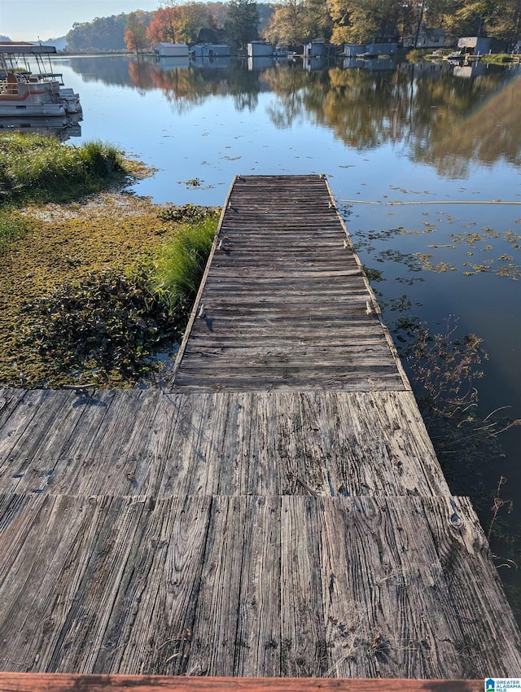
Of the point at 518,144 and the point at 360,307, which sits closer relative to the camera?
the point at 360,307

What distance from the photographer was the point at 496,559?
3.89 meters

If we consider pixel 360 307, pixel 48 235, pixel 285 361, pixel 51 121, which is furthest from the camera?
pixel 51 121

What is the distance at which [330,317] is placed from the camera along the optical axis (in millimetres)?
5539

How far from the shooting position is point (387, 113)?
957 inches

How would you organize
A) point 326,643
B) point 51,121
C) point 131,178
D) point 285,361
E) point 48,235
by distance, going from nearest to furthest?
point 326,643, point 285,361, point 48,235, point 131,178, point 51,121

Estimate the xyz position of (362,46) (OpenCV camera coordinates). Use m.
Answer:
(14.88, -43.59, 62.75)

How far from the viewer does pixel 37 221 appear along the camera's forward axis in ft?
36.0

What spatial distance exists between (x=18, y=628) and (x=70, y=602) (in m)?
0.23

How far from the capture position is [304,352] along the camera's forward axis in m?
4.86

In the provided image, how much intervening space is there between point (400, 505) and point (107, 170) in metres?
15.3

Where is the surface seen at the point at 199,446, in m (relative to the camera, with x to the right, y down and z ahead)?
(-0.51, 0.84, 3.58)

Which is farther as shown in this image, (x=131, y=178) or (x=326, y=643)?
(x=131, y=178)

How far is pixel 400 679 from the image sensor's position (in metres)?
1.70

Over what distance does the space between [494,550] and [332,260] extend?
4.67m

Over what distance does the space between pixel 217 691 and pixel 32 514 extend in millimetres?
1593

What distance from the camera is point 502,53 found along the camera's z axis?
179 feet

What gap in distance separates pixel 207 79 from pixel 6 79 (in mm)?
26944

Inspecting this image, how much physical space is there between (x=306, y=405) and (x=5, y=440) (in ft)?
8.85

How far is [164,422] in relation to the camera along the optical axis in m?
3.87

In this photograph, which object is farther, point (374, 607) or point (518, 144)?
point (518, 144)

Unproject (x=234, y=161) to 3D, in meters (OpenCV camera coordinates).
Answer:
(-1.04, -7.48, 17.47)

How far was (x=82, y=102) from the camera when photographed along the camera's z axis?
36188 mm
